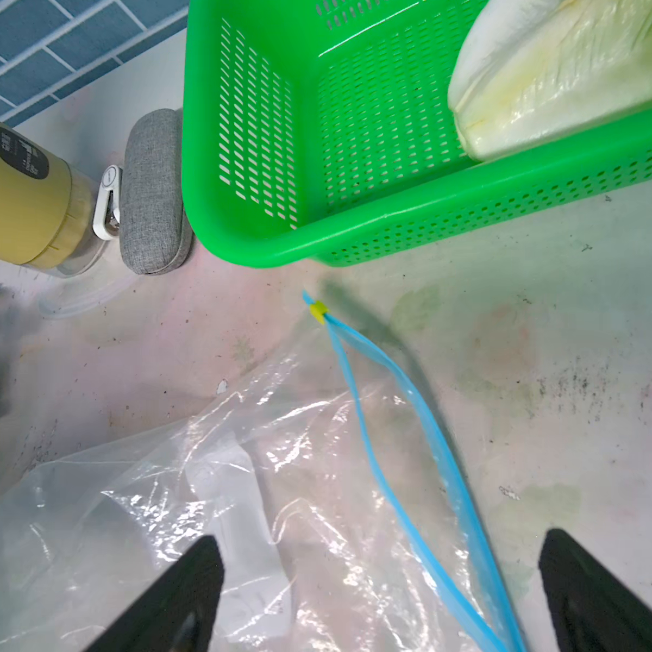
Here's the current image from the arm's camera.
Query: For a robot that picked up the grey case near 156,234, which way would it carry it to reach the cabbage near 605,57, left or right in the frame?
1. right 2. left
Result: 1
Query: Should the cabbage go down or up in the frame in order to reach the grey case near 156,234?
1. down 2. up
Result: 1
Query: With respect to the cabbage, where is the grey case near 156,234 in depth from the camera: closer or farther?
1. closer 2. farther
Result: 2
